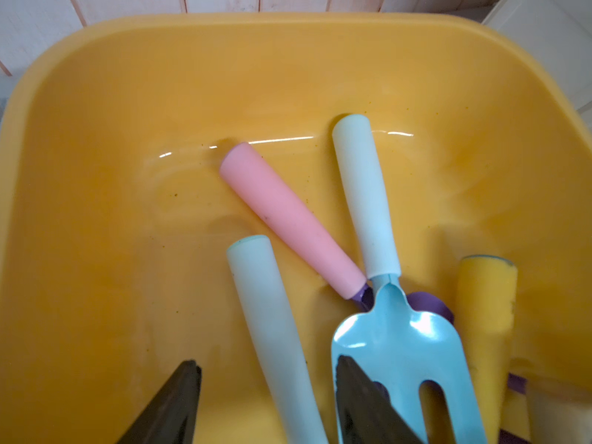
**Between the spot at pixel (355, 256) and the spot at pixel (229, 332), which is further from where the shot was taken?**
the spot at pixel (355, 256)

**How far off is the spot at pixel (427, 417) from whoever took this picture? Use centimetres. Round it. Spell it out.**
thirteen centimetres

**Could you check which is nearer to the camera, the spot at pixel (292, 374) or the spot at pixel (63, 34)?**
the spot at pixel (292, 374)

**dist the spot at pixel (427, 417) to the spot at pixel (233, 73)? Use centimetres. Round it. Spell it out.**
eighteen centimetres

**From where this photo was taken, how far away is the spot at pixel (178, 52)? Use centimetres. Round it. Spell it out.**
ten centimetres

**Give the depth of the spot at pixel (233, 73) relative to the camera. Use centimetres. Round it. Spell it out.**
twelve centimetres

